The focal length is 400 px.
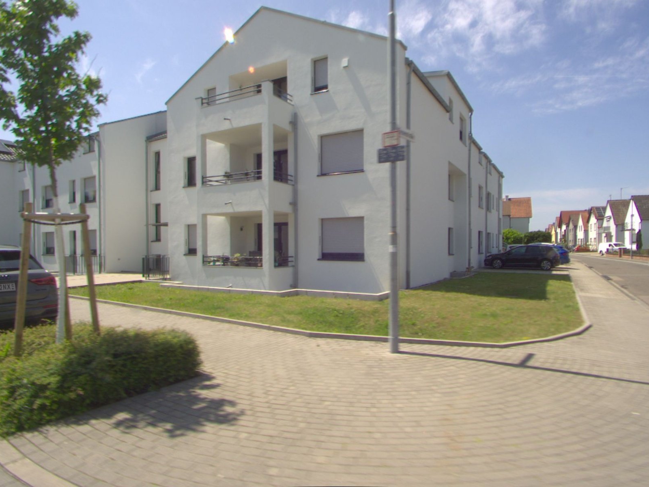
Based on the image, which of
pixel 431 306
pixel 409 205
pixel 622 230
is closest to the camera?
pixel 431 306

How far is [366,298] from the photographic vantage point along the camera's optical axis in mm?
11473

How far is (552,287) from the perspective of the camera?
13.5 metres

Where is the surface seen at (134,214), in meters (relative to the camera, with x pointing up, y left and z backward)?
(1.59, 10.68, -22.83)

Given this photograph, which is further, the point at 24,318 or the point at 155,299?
the point at 155,299

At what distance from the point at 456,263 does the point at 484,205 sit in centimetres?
655

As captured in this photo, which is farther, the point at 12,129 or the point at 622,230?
the point at 622,230

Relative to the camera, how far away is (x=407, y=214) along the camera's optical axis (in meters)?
13.3

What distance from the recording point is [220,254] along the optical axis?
660 inches

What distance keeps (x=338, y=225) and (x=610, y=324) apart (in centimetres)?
854

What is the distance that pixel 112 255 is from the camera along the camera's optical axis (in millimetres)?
21827

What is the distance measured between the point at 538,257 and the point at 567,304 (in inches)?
548

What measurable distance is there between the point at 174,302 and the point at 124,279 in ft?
27.8

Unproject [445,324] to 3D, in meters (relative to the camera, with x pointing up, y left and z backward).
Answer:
(-1.72, -2.67, -8.66)

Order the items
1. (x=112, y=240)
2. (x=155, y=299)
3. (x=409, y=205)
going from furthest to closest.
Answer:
(x=112, y=240)
(x=409, y=205)
(x=155, y=299)

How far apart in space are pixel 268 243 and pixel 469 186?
13608 mm

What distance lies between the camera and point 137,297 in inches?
463

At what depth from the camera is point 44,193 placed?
1037 inches

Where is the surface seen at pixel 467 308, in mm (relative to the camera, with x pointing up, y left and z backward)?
(-1567, -3590, -9823)

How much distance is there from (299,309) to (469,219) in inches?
600

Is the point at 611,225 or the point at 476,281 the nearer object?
the point at 476,281

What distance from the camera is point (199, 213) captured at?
50.0 feet

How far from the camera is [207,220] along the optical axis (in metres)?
15.3
